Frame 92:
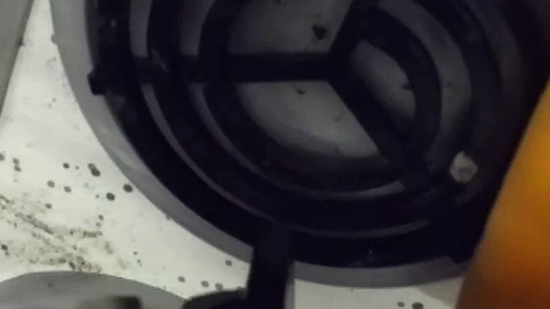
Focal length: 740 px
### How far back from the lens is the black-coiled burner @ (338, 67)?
It's 17.1cm away.

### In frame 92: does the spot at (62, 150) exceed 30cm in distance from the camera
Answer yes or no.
no

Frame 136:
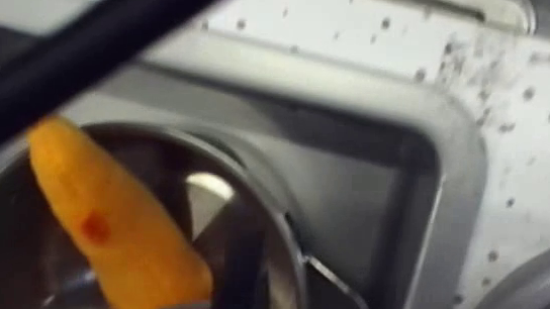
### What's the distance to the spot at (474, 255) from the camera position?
It's roughly 23.3cm from the lens.

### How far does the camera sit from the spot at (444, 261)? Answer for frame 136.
Estimated at 23.1cm.

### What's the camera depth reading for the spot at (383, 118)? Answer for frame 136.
Close to 22.8cm.

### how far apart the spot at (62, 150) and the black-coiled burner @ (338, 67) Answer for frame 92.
Estimated: 8.9cm.

